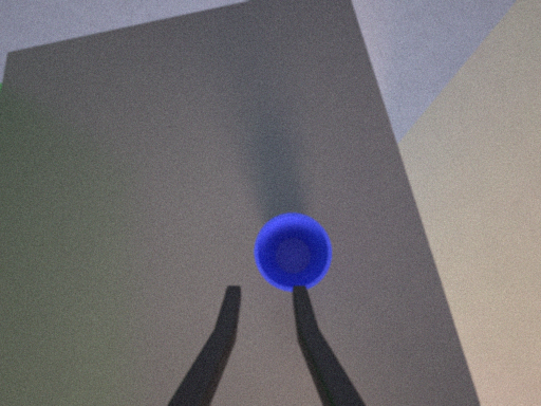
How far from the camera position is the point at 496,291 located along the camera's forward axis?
0.642 m

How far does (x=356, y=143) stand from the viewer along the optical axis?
0.313 meters

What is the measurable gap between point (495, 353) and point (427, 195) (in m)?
0.492

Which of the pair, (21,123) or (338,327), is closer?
(338,327)

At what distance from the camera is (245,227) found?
0.298 meters

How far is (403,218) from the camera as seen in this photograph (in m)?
0.283

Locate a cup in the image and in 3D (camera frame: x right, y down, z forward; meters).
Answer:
[293,252], at (0.026, 0.057, 0.281)

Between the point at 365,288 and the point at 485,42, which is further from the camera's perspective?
the point at 485,42

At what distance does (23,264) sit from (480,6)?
2172 mm

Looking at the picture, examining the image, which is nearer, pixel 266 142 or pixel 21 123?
pixel 266 142

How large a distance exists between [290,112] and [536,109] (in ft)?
1.673

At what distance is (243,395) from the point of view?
0.253m

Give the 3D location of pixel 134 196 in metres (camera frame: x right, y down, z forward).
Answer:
(-0.179, -0.009, 0.323)

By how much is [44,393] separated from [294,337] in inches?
11.19

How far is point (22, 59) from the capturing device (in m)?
0.407

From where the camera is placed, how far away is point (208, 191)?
315 mm

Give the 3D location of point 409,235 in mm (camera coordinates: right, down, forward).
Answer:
(158, 37, 278)

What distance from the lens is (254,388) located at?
0.833 ft
